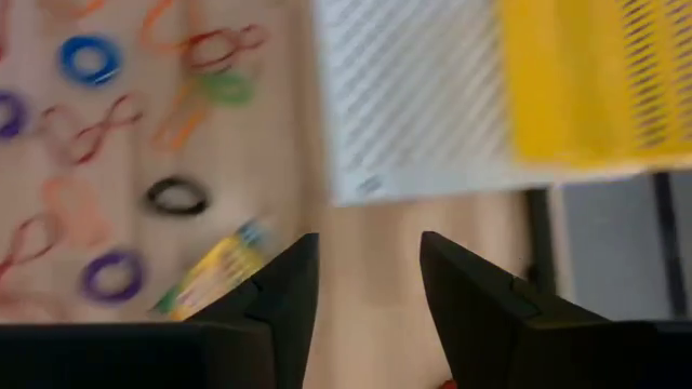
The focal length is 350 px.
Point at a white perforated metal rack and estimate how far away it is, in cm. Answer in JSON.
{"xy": [409, 54], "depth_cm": 23.5}
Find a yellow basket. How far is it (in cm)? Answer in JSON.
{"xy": [599, 52], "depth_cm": 24.5}
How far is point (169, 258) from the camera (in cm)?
33.8
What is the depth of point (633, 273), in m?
0.374
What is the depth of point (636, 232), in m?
0.379
